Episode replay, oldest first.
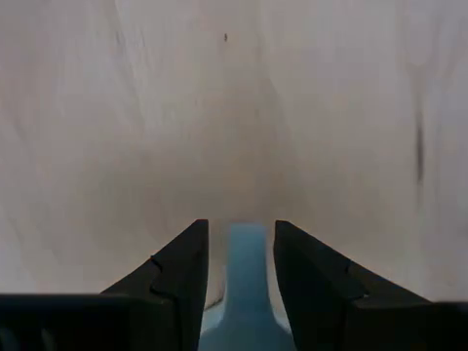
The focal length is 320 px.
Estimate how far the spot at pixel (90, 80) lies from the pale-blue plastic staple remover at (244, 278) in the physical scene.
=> roughly 3.7in
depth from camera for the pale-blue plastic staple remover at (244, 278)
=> roughly 4.9in
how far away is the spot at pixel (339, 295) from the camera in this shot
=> roughly 2.5in
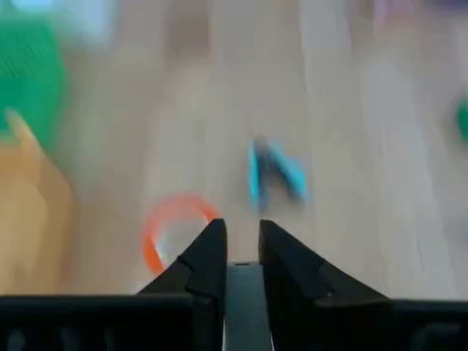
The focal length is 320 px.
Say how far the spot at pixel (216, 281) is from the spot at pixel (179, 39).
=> roughly 12.7in
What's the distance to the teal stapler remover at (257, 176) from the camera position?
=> roughly 10.5in
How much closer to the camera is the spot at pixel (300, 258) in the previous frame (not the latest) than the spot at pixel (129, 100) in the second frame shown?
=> 8.8in
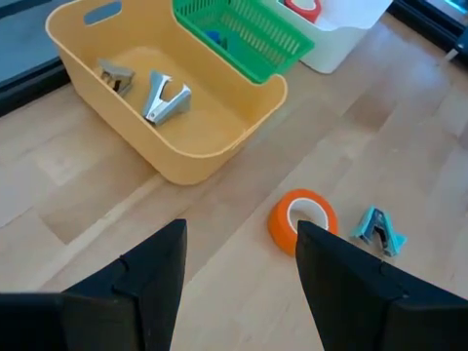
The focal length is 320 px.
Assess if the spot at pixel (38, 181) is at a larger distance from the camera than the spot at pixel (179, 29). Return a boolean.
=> false
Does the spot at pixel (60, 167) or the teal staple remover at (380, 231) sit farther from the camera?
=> the teal staple remover at (380, 231)
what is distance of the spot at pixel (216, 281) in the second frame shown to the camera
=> roughly 2.6in
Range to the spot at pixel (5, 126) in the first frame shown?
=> roughly 4.5in
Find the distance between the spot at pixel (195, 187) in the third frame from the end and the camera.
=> roughly 4.7in
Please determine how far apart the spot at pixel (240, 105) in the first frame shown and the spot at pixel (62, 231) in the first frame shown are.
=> roughly 3.4in
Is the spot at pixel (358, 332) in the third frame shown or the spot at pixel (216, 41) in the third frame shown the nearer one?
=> the spot at pixel (358, 332) in the third frame shown
